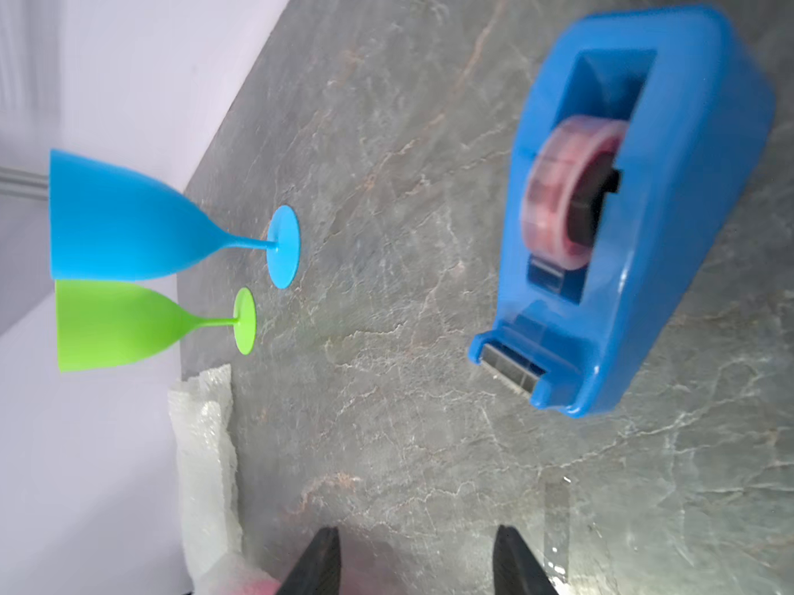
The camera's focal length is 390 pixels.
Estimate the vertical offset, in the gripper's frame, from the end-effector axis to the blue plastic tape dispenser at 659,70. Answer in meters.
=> Up by 0.100m
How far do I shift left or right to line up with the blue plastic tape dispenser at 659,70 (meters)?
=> Right by 0.060m
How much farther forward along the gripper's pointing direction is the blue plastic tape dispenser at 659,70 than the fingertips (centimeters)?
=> Roughly 5.1cm
